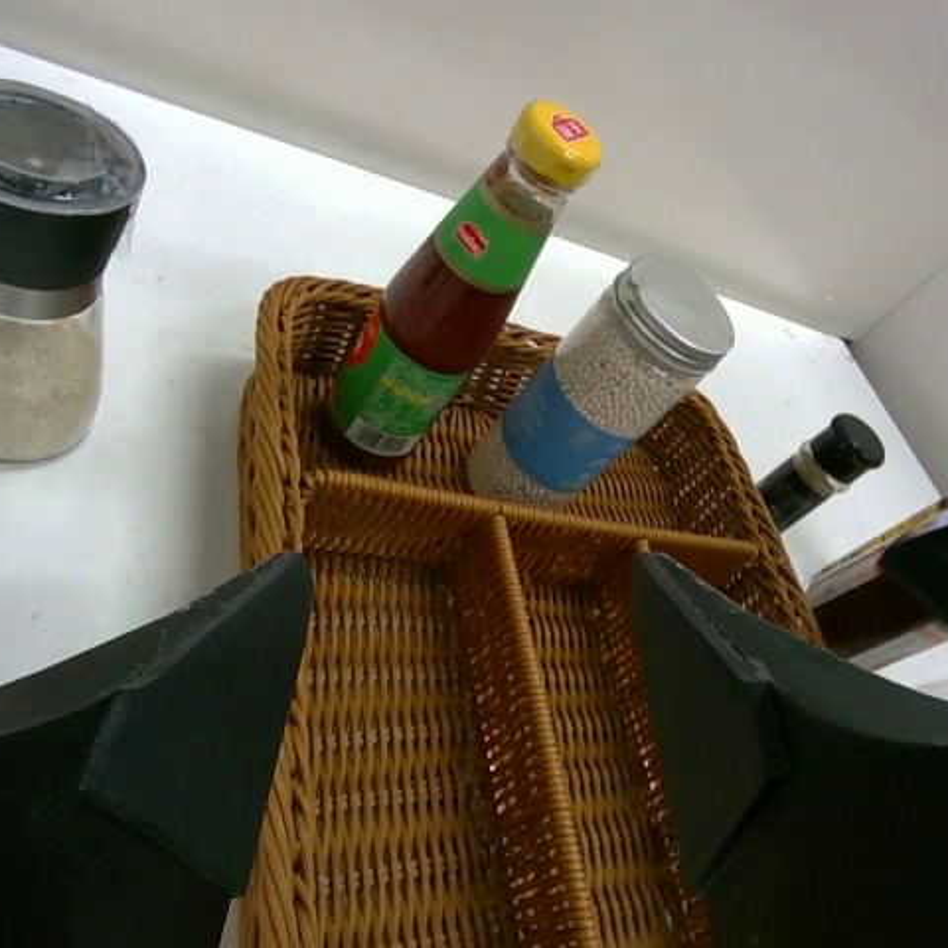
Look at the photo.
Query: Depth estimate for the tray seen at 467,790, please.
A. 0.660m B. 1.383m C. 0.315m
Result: C.
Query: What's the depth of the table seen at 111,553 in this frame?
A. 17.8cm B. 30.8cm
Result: B.
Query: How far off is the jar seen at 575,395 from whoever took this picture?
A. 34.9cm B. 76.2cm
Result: A.
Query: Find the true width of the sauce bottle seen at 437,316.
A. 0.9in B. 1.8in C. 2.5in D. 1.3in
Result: B.
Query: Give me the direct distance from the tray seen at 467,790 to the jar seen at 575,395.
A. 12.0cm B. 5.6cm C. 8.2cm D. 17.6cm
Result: D.
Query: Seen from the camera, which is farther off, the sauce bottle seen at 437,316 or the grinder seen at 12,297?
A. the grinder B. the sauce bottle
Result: B.
